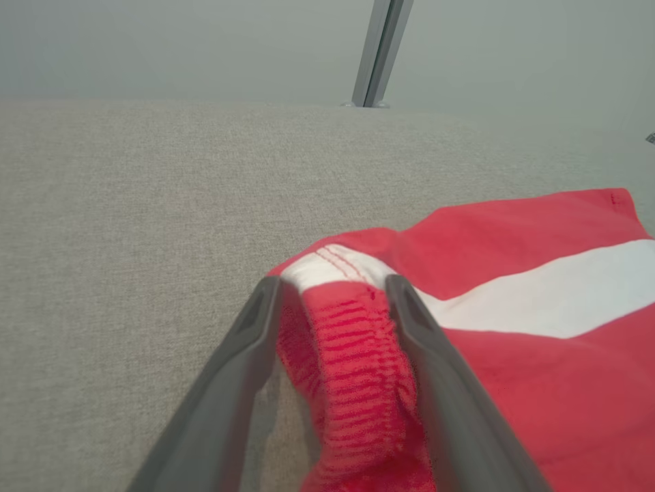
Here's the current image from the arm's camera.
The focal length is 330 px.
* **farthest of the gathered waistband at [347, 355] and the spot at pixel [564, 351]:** the spot at pixel [564, 351]
